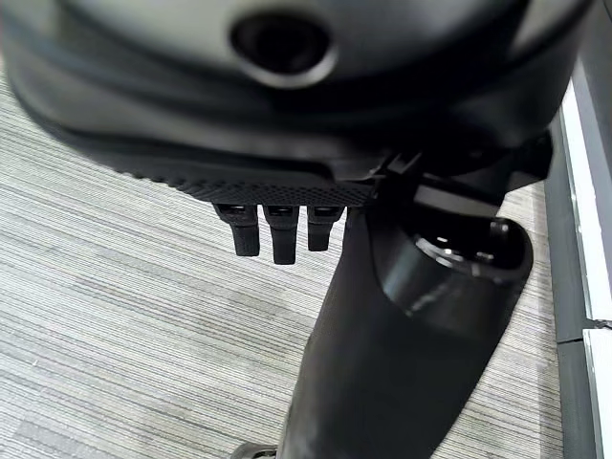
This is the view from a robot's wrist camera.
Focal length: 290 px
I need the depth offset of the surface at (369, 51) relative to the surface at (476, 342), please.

-30 millimeters.

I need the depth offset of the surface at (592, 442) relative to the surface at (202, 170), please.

414 millimeters.

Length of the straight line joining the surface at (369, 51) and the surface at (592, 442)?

734 millimeters.

